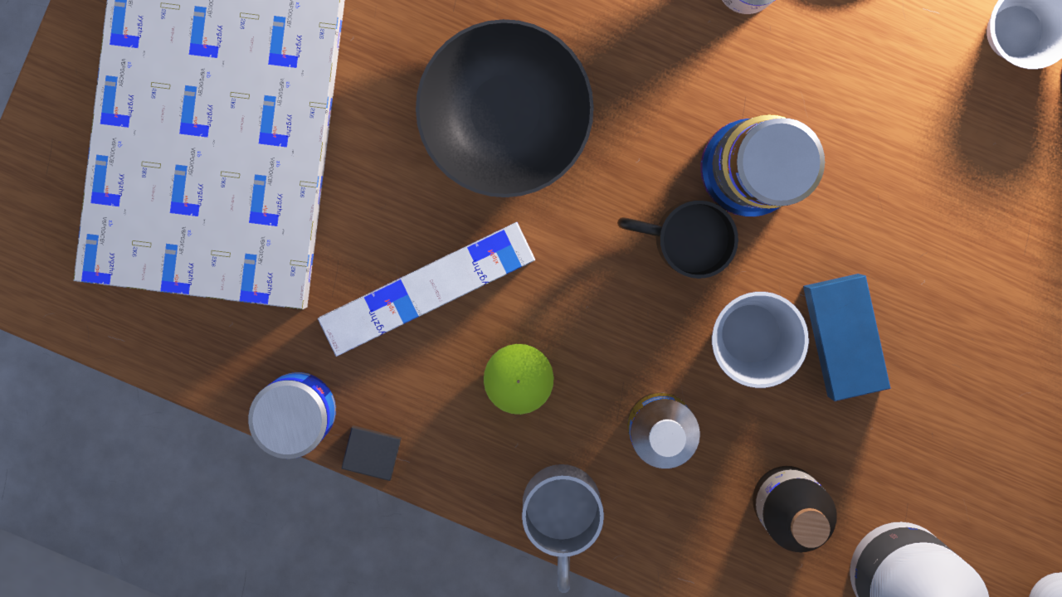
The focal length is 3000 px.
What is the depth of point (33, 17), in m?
3.555
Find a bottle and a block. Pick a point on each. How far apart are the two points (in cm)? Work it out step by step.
Bottle: pixel (794, 509), depth ≈ 244.4 cm
Block: pixel (371, 453), depth ≈ 261.1 cm
Offset in the image plane ≈ 35.6 cm
Depth offset = 261.1 − 244.4 = 16.7 cm
Distance = √(offset in the image plane² + depth offset²) = √(35.6² + 16.7²) = 39.3 cm
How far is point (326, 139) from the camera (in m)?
2.609
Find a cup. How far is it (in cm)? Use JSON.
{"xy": [1027, 31], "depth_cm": 261.6}
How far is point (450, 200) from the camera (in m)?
2.625
